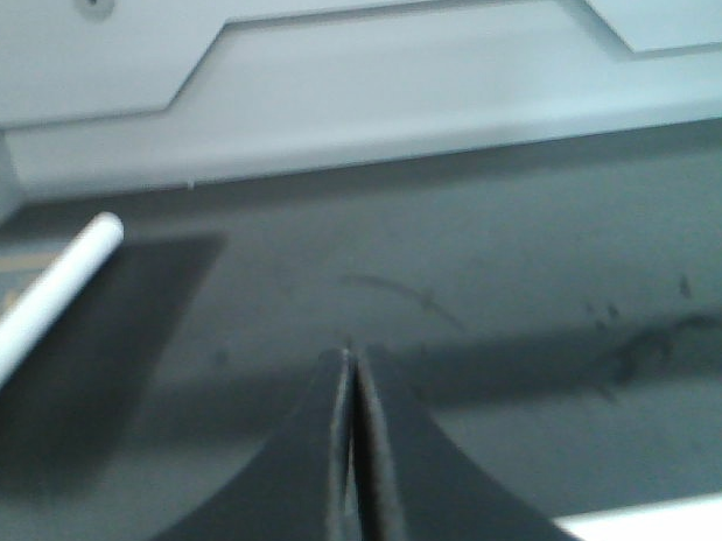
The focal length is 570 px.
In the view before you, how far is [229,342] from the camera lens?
49.3 cm

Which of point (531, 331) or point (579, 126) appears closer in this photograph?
point (531, 331)

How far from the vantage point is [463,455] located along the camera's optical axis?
0.08 m

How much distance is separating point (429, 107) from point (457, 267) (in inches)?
17.27

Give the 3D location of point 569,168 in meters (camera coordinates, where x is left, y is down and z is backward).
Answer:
(-0.298, -0.146, -0.826)

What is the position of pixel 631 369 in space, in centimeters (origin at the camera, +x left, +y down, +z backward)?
(-19.1, 6.9, -41.7)

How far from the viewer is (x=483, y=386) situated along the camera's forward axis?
41.3cm

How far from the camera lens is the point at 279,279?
0.59 metres

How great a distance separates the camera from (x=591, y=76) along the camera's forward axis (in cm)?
94.2

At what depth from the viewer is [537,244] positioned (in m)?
0.61

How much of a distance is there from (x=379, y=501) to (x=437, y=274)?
1.660 ft

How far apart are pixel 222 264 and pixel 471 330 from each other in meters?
0.30

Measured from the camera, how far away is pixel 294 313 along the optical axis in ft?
1.74

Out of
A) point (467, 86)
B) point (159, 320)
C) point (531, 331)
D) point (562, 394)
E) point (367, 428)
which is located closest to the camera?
point (367, 428)

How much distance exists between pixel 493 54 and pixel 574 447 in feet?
2.34

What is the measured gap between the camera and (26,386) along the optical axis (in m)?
0.46

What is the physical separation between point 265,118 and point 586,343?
63.6 centimetres

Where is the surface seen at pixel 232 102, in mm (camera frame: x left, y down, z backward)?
(201, -264, -890)

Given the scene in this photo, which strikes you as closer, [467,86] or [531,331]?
[531,331]

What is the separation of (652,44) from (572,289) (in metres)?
0.61

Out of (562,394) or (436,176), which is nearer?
(562,394)

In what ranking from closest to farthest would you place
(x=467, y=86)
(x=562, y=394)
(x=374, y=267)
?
(x=562, y=394) → (x=374, y=267) → (x=467, y=86)

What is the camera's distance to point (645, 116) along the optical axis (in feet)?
3.23
